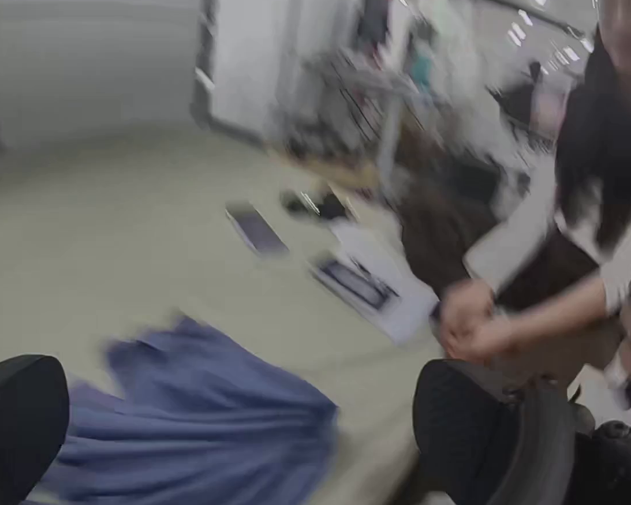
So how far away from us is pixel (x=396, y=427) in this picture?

43.3 cm from the camera.

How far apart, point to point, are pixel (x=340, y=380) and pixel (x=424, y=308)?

Roughly 27.4 cm.

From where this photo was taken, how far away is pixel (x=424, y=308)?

The camera is 66.7 cm from pixel (x=424, y=308).

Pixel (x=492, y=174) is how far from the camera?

Depth: 157.4 cm.

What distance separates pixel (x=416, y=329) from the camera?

It's 61.6 cm away.

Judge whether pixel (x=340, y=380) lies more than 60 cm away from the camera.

no

